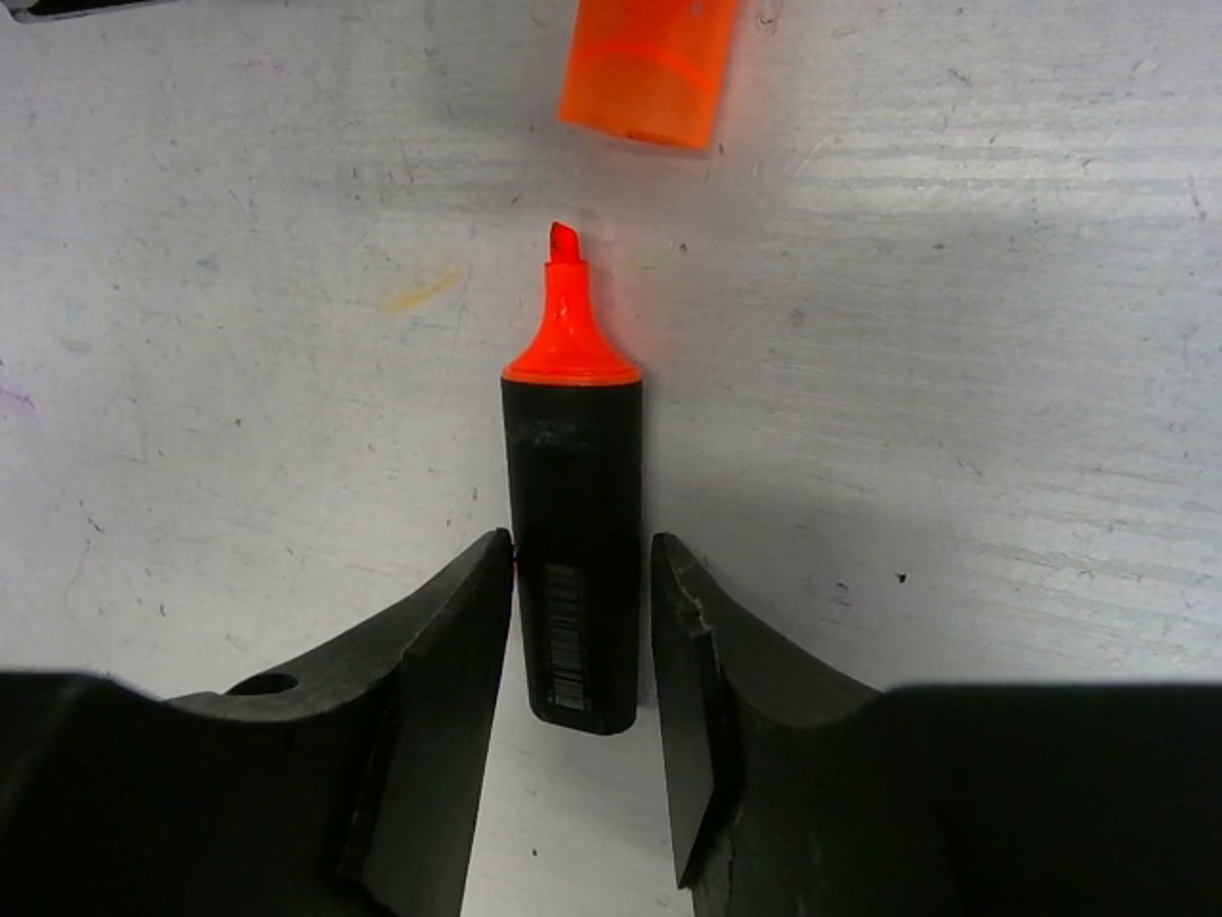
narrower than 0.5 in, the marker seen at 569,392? no
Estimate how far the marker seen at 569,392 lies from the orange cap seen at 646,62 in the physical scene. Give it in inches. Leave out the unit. 2.1
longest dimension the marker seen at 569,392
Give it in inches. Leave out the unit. 3.9
